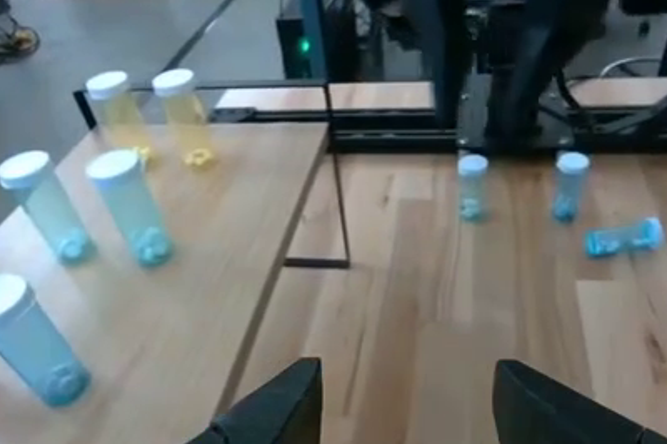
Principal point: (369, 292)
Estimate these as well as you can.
Query: Report x, y, z in millimeters for the blue bottle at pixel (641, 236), relative to the camera, with axes x right, y down, z forward.
Result: 244, -50, 482
